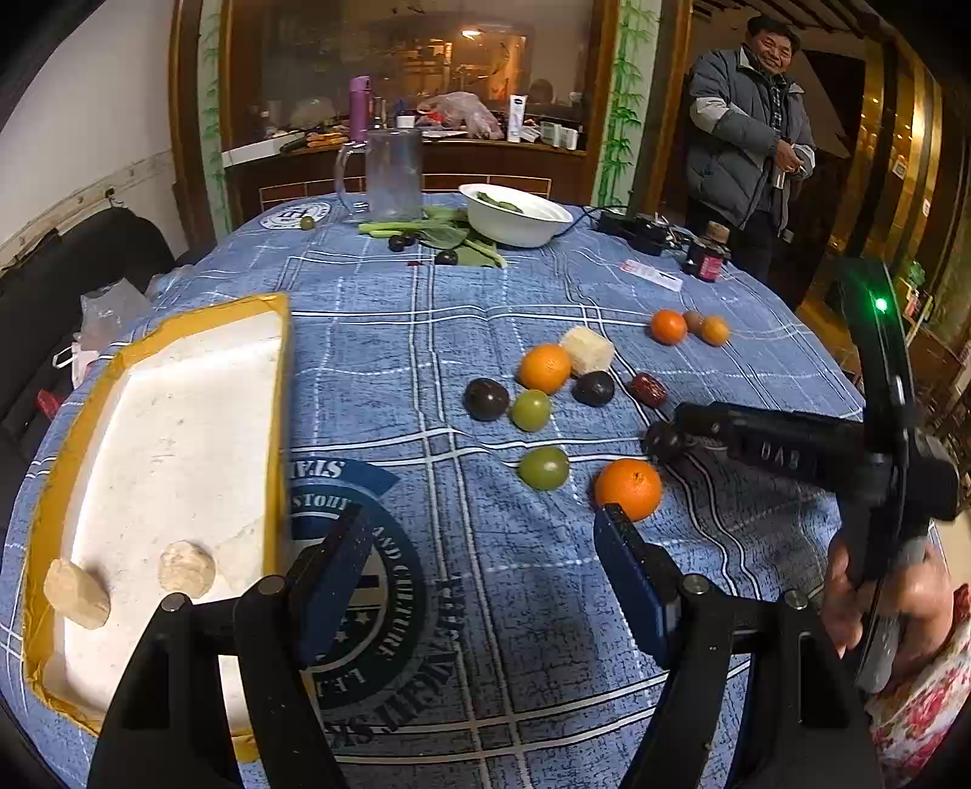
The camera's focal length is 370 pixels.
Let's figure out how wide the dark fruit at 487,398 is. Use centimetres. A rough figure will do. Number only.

3

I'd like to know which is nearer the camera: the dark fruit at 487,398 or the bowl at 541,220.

dark fruit

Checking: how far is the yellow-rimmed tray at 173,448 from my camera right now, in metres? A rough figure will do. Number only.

0.19

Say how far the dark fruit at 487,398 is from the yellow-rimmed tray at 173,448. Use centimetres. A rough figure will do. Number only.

22

